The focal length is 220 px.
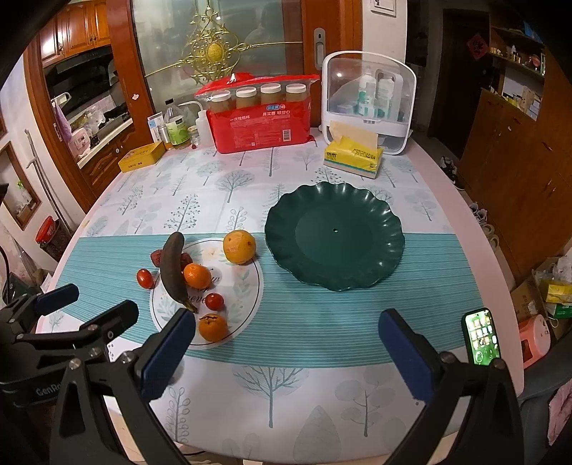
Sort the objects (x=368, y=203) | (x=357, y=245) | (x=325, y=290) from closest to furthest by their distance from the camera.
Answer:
(x=325, y=290) → (x=357, y=245) → (x=368, y=203)

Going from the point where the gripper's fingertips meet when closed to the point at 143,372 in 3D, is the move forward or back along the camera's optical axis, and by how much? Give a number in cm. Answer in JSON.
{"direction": "back", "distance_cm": 7.0}

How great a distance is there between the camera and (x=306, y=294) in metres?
0.31

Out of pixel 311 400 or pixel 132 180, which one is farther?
pixel 132 180

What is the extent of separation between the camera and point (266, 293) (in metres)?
0.32

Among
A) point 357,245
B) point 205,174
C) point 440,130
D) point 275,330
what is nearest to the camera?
point 275,330

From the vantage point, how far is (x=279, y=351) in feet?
0.86

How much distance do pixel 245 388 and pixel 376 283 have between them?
0.798 feet

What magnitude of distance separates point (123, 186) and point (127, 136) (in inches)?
51.67

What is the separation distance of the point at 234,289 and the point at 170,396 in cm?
19.5

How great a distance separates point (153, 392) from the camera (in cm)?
6.0

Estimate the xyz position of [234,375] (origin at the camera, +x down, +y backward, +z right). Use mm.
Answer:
(168, -243, -68)

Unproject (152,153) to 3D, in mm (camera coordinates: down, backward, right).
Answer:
(-318, -602, -465)

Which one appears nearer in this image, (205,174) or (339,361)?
(339,361)

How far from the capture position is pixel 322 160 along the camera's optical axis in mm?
536

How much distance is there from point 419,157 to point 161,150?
2.889ft

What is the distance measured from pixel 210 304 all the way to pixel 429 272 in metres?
0.35

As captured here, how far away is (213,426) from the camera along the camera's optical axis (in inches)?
7.69

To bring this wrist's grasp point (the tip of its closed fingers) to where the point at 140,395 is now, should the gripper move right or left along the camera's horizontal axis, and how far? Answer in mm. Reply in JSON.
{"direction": "left", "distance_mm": 50}

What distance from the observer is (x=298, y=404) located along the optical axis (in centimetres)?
21.7

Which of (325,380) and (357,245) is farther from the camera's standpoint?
(357,245)

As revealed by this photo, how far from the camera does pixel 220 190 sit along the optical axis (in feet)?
1.58

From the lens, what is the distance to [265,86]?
0.46 m

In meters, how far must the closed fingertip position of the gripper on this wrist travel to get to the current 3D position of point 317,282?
0.17

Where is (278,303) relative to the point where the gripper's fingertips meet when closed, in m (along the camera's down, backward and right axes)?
(0.046, -0.177, -0.013)

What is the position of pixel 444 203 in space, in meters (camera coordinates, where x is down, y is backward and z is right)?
(-0.102, -0.420, 0.381)

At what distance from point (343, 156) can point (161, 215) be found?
0.45 meters
